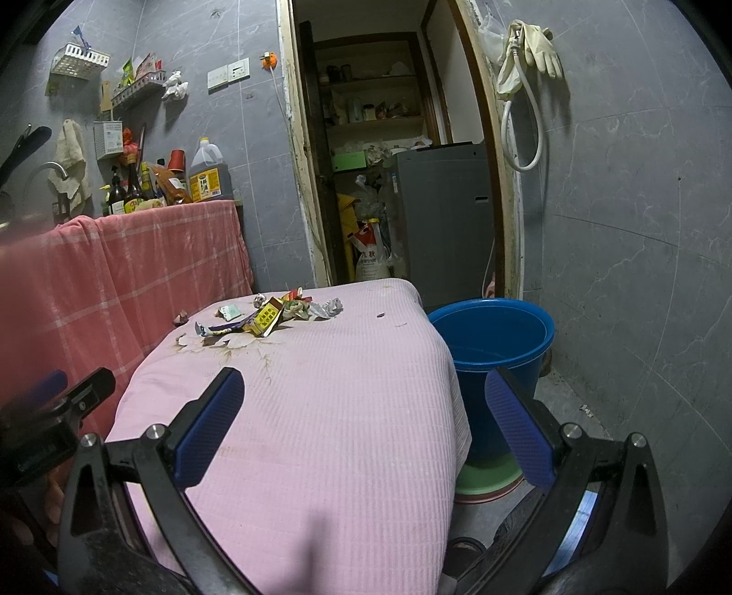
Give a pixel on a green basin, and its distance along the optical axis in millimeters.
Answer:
(489, 480), 479 millimeters

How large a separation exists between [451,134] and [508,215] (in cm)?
118.2

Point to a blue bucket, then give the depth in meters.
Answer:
(494, 338), 0.593 meters

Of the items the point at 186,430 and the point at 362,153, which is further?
the point at 362,153

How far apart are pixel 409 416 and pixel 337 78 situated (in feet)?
7.83

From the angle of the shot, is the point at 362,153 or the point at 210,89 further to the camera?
the point at 362,153

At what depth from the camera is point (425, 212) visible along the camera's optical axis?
48.62 inches

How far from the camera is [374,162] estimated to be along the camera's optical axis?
1885mm

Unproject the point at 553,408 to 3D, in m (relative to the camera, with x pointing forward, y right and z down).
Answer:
(0.710, 0.638, 0.392)

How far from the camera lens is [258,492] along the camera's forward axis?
6.07 inches

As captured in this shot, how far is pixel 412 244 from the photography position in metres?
1.28

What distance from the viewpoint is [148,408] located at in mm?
242

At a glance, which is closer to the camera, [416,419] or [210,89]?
[416,419]

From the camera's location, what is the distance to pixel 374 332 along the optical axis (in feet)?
1.15

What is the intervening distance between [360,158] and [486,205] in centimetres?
103.6

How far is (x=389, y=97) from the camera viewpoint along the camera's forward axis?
183.3 cm

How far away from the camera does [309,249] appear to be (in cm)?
93.7

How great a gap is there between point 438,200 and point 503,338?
2.735 ft

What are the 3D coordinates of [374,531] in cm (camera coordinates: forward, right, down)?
(13.0, 0.9, 15.3)
